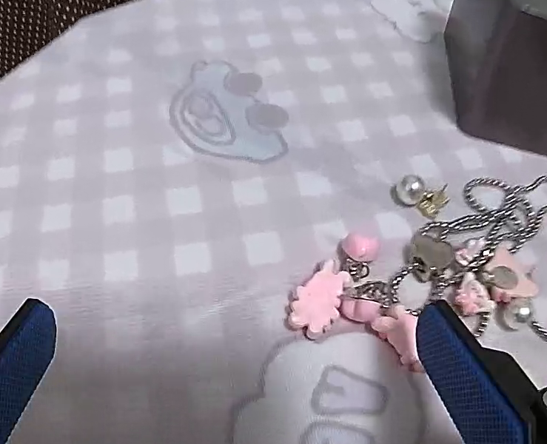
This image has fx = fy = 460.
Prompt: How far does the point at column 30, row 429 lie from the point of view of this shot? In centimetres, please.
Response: About 11.1 cm.

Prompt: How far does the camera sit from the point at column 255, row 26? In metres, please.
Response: About 0.230 m.

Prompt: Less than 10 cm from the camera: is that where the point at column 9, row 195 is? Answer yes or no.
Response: No.

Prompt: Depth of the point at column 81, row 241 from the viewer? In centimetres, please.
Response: About 14.9 cm.

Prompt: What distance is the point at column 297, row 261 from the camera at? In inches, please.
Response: About 6.0 in.

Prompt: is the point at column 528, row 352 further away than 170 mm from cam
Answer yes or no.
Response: No.

